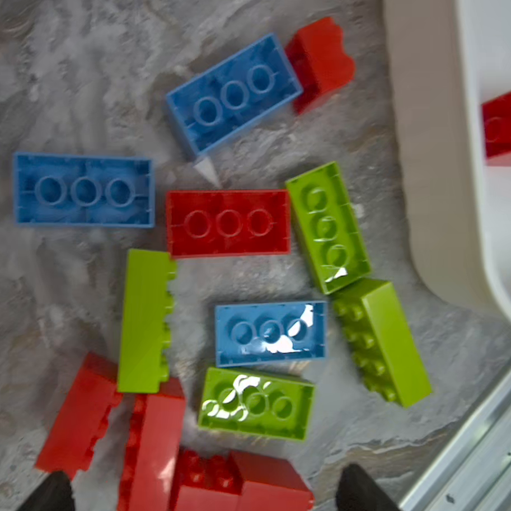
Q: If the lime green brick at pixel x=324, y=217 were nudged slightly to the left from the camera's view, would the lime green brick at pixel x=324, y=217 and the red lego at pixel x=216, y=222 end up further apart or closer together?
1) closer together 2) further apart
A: 1
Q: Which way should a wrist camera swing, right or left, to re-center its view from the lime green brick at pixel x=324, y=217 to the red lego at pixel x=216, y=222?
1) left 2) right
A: 1
